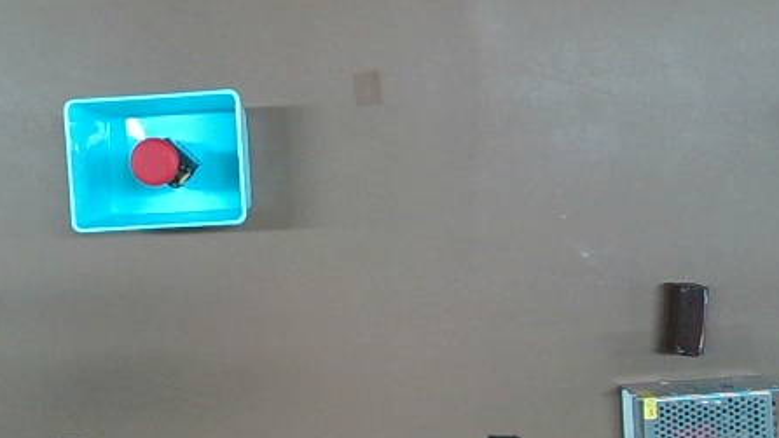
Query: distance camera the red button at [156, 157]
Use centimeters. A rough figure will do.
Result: 54
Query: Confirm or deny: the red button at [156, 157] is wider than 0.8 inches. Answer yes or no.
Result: yes
